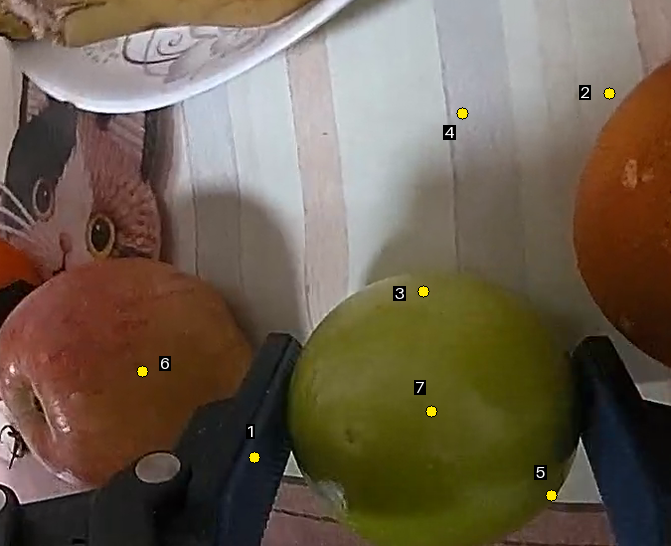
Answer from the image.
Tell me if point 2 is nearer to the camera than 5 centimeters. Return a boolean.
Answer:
False
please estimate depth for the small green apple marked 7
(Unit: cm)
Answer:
9.3 centimeters.
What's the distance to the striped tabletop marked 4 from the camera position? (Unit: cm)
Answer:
13.3 centimeters.
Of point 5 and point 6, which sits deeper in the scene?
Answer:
Point 6.
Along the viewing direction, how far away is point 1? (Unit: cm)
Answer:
9.2 centimeters.
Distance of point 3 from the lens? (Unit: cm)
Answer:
10.7 centimeters.
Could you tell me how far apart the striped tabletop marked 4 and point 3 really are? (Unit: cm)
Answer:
4.9 centimeters.
